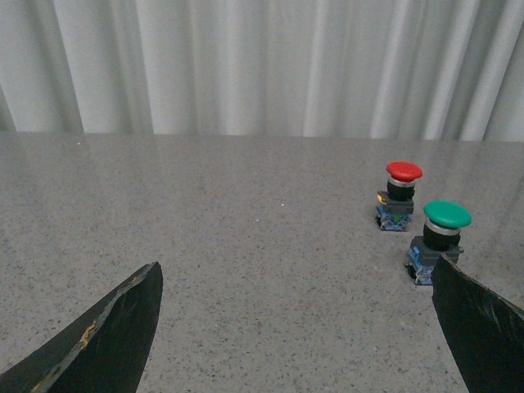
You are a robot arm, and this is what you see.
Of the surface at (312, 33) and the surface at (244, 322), the surface at (312, 33) is higher.
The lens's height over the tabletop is 22 cm.
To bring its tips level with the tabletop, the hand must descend 15 cm.
